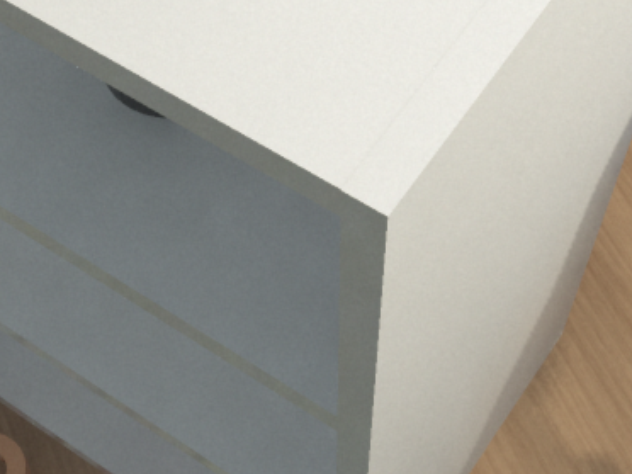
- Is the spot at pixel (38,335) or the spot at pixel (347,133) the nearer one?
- the spot at pixel (347,133)
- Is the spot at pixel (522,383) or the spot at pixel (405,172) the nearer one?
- the spot at pixel (405,172)
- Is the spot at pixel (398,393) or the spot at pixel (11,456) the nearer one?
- the spot at pixel (398,393)
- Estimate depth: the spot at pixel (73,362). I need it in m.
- 0.778 m
